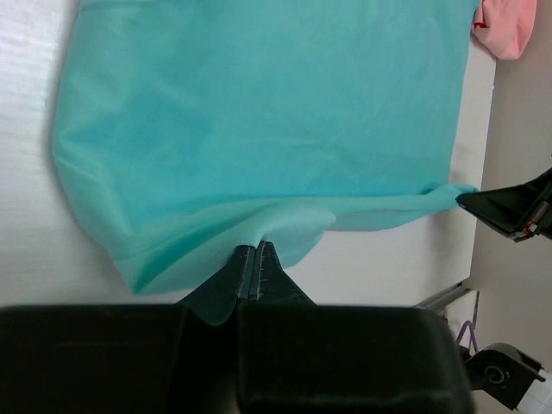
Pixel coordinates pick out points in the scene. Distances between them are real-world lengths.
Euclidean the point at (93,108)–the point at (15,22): 4 cm.
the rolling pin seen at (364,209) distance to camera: Not in frame.
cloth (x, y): (259,129)
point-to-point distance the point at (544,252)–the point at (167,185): 77 cm.
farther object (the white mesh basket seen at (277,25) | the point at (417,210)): No white mesh basket in view.
